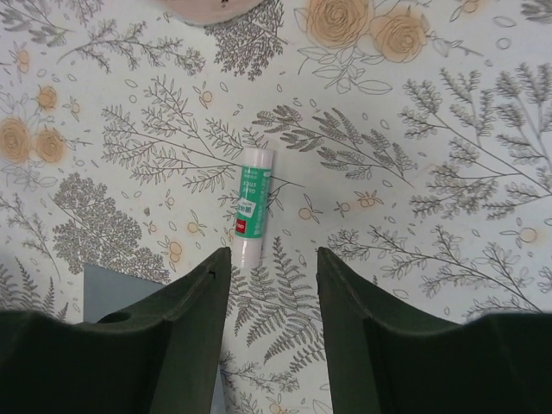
Q1. Looking at the gripper, is the glue stick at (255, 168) off to its left or its right?
A1. Left, as far as I can tell.

Q2. What is the projected distance from the fingertips to the glue stick along the approach direction? [cm]
A2. About 8.1 cm, forward only.

